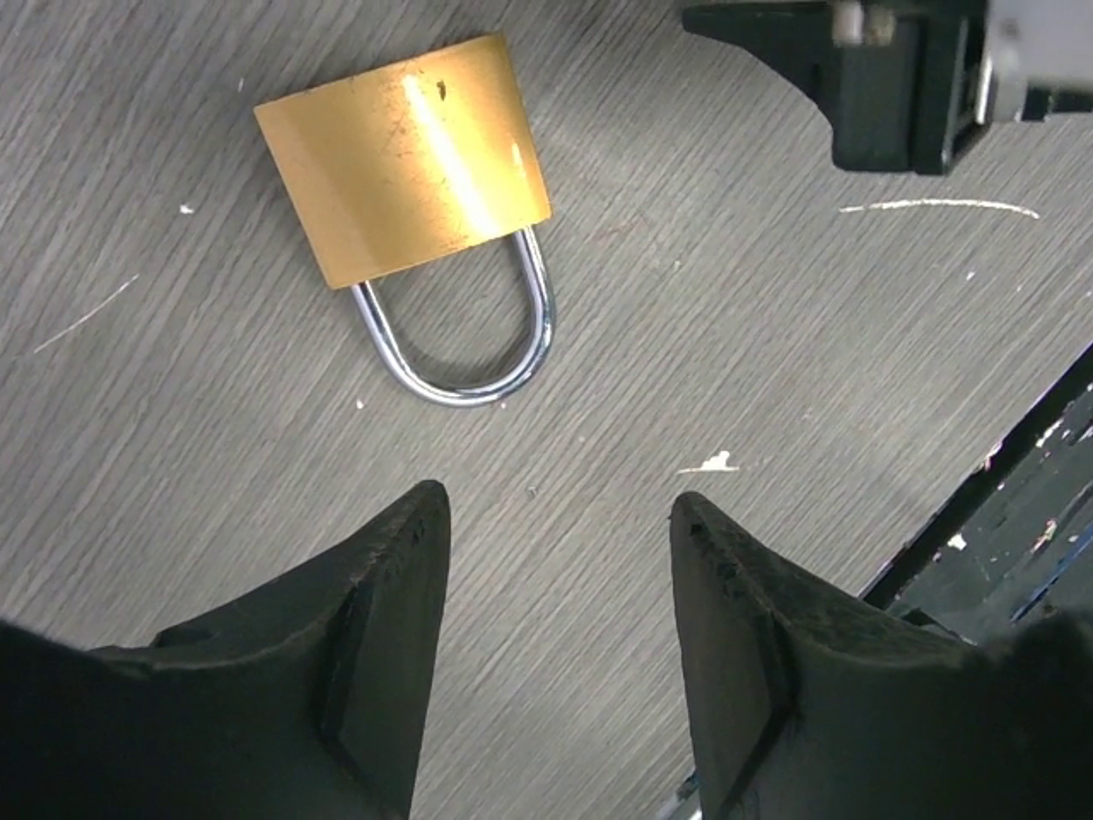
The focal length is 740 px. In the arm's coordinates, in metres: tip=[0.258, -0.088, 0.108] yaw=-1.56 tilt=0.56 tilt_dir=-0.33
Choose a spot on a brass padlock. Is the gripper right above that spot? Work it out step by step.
Brass padlock: at (403, 152)
Where the gripper would land: (501, 379)
Error right in the picture ≈ -0.024 m
Error up in the picture ≈ 0.067 m
Picture right, in the arm's axes = (cos(yaw), sin(yaw)) = (cos(-1.56), sin(-1.56)) = (0.011, -1.000)
Picture up, in the arm's axes = (-sin(yaw), cos(yaw)) = (1.000, 0.011)
Move = error right × picture right + error up × picture up = -0.024 × (0.011, -1.000) + 0.067 × (1.000, 0.011) = (0.067, 0.025) m
Goal = tip + move = (0.258, -0.088) + (0.067, 0.025) = (0.325, -0.063) m
Distance to move = √(0.067² + 0.025²) = 0.072 m
Lined up (within 0.02 m)? 0.072 ≥ 0.02, so no
